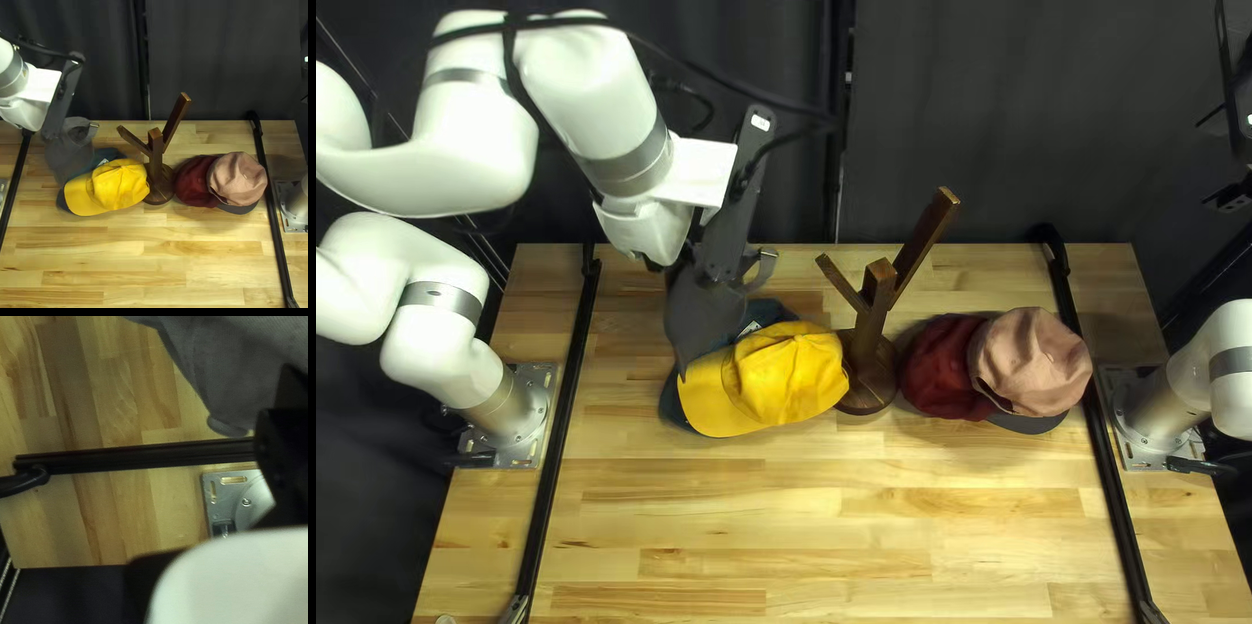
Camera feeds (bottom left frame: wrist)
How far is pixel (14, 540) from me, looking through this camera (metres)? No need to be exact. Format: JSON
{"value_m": 0.74}
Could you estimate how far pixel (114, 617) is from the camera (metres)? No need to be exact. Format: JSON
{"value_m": 1.00}
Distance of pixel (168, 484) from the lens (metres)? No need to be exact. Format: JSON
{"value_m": 0.68}
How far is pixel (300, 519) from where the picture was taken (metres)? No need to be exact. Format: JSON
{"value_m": 0.11}
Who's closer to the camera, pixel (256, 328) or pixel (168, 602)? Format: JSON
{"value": "pixel (168, 602)"}
